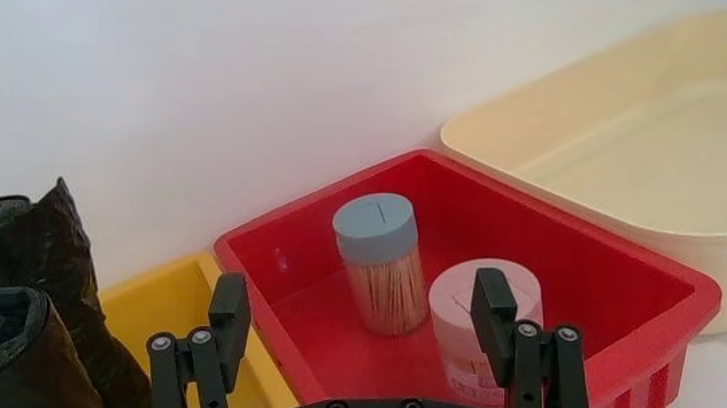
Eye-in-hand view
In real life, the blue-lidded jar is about 3.7 inches long.
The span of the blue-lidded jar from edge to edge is 1.8 inches.
